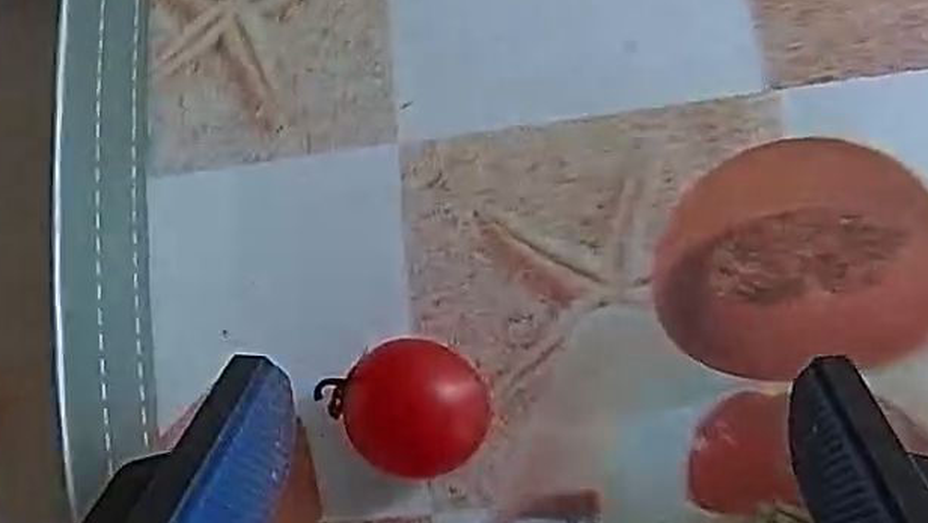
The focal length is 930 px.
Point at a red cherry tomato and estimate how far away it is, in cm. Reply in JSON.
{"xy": [416, 406], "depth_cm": 13.0}
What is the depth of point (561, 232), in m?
0.155
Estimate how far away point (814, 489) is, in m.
0.105
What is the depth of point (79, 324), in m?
0.124
